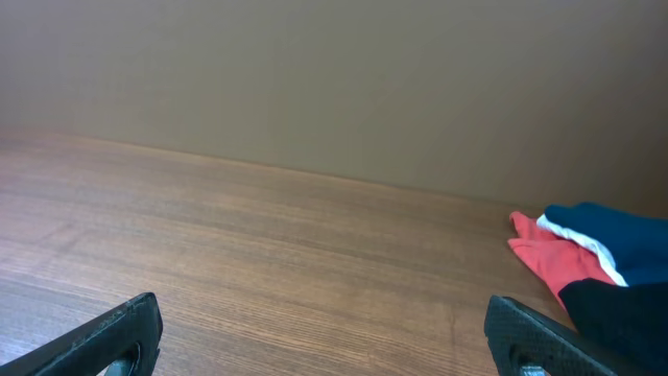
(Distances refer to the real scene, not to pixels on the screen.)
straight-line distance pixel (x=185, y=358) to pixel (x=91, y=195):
349 millimeters
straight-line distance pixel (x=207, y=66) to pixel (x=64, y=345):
606 millimeters
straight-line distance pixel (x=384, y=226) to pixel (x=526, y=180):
272 millimeters
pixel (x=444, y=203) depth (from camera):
575 millimeters
